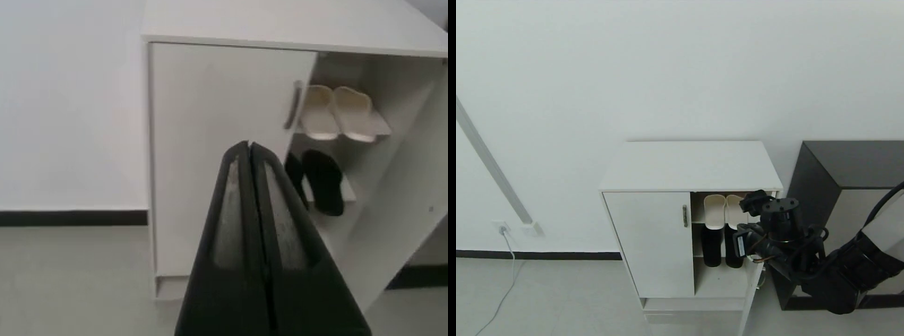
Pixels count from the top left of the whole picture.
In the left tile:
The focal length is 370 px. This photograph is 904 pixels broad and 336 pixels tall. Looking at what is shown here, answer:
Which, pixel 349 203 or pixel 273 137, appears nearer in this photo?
pixel 273 137

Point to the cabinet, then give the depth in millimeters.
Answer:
[289,14], 591 millimeters

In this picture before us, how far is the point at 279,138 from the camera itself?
0.635 meters

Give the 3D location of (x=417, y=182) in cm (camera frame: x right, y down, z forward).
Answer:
(37.6, 2.9, 72.0)

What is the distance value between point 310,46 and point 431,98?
26.8 cm

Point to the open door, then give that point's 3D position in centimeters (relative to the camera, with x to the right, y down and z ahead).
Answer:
(447, 178), at (40.3, 1.8, 66.6)

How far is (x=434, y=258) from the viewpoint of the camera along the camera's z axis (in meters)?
1.007

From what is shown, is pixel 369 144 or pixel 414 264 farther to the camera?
pixel 414 264

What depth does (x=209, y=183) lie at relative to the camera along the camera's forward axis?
2.238 feet

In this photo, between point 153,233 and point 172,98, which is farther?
point 153,233

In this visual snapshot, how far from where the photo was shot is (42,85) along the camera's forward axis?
0.805m

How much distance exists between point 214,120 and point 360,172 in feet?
1.460

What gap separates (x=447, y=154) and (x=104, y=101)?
71.1 centimetres

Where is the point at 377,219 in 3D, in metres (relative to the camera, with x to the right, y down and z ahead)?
(0.349, 0.116, 0.841)

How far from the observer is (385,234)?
0.836m

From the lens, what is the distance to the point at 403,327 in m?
1.045

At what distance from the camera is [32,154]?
927 mm

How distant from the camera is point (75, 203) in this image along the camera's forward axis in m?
1.066

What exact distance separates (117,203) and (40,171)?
0.230 meters
